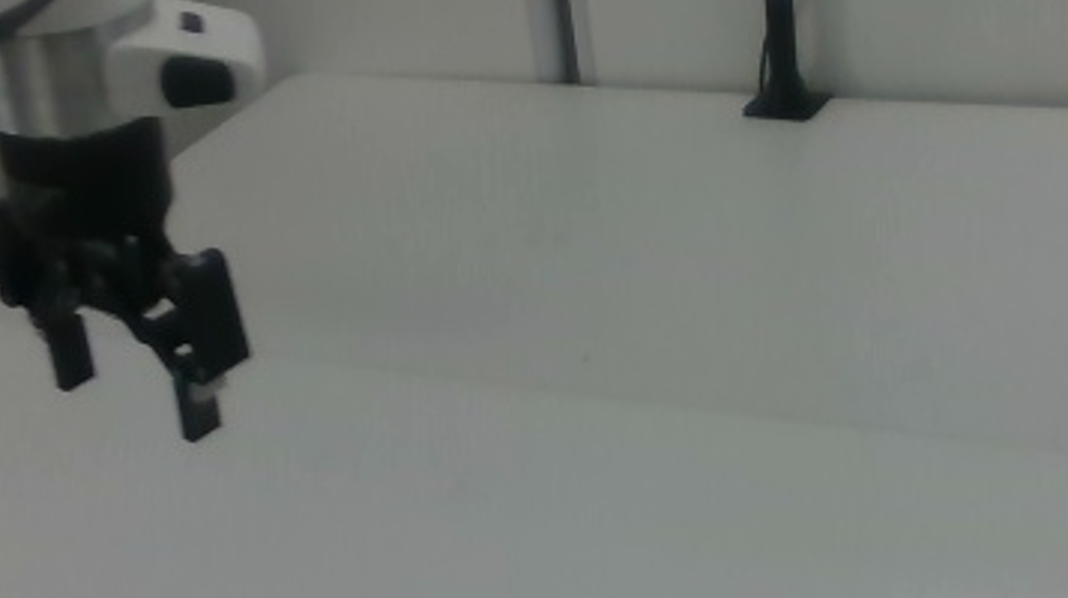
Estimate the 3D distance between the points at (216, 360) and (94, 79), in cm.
14.5
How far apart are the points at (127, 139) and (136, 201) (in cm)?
3.0
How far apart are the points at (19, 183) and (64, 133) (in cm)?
3.6
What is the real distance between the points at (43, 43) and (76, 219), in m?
0.087
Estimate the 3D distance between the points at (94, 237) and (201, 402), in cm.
9.8
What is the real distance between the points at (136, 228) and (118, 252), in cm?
1.9
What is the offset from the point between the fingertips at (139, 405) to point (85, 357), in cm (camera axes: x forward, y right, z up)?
1.8, -3.3, 2.6
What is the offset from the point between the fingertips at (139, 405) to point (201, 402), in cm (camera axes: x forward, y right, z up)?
-4.5, 4.2, 0.0
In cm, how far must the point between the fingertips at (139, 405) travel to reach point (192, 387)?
6.3
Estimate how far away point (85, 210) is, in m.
0.832
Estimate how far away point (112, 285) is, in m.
0.866
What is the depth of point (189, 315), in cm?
85.1
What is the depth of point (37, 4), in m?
0.742
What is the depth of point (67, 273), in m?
0.880
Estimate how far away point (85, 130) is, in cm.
81.8
